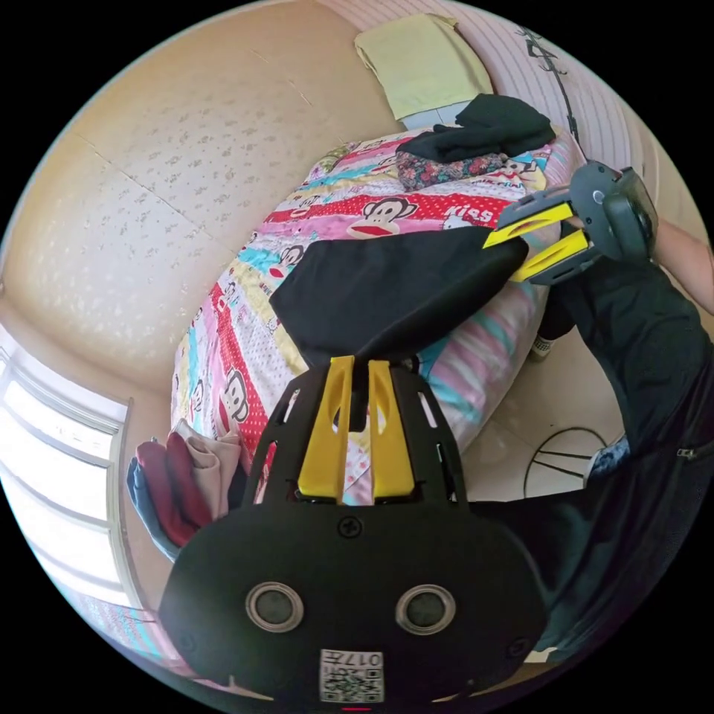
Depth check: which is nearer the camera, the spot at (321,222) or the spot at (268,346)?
spot at (268,346)

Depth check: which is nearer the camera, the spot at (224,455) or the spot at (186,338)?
spot at (224,455)

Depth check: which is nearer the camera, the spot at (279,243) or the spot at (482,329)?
spot at (482,329)

